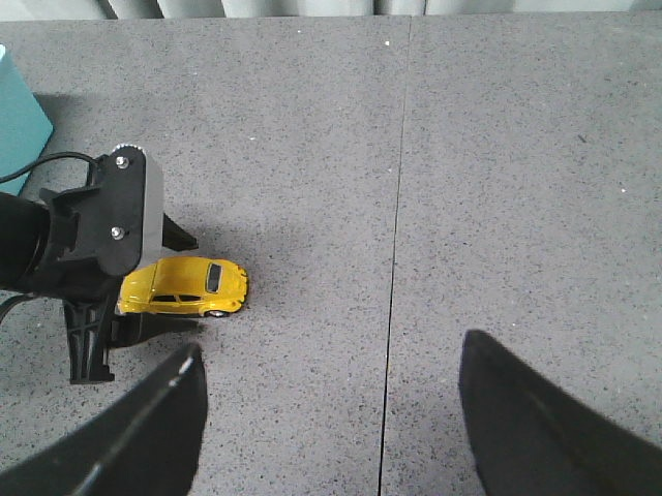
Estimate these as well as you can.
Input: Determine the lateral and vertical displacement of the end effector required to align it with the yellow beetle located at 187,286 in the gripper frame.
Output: 11.6 cm to the left, 10.9 cm down
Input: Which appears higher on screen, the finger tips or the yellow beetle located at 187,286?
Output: the yellow beetle located at 187,286
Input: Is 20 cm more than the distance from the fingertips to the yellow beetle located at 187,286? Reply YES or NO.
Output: NO
